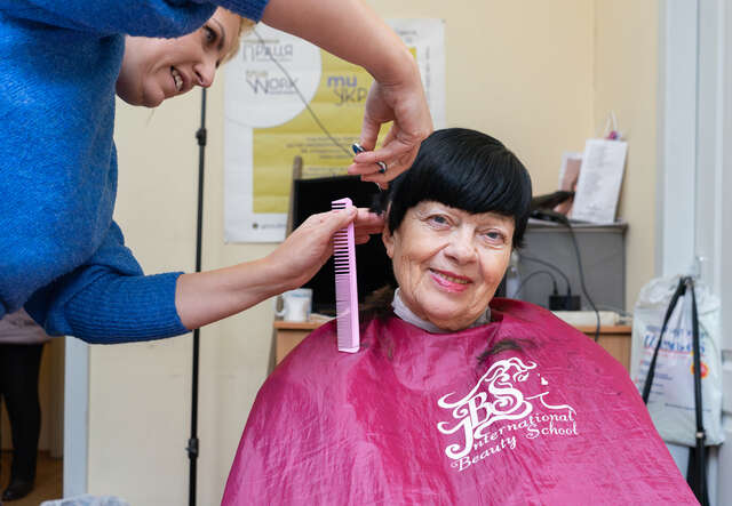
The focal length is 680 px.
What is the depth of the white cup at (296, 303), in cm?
212.7
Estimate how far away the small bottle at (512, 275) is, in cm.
231.1
